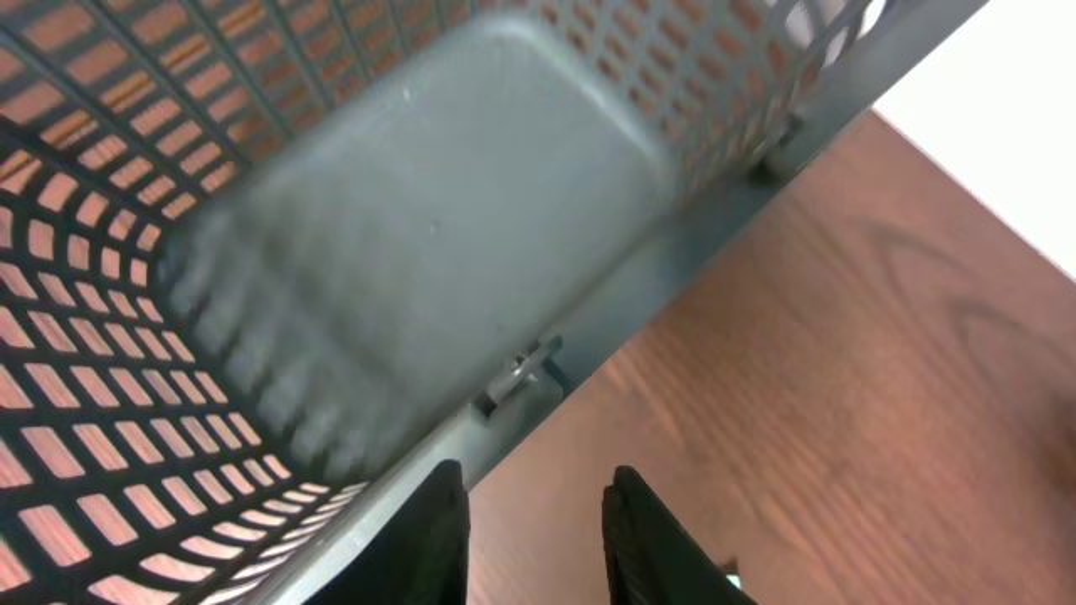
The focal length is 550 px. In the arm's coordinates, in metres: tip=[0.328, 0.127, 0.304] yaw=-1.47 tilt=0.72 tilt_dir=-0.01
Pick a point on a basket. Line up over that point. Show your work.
Basket: at (165, 496)
Going straight down, the gripper lands at: (498, 457)
Error right in the image ≈ -0.152 m
Error up in the image ≈ -0.017 m
Image right, in the arm's axes = (cos(yaw), sin(yaw)) = (cos(-1.47), sin(-1.47)) = (0.101, -0.995)
Image up, in the arm's axes = (-sin(yaw), cos(yaw)) = (0.995, 0.101)
Move = error right × image right + error up × image up = -0.152 × (0.101, -0.995) + (-0.017) × (0.995, 0.101) = (-0.032, 0.150) m
New position = tip + move = (0.328, 0.127) + (-0.032, 0.150) = (0.296, 0.277) m
Distance to move = √((-0.032)² + 0.150²) = 0.153 m
Lined up already (within 0.02 m)? 0.153 ≥ 0.02, so no
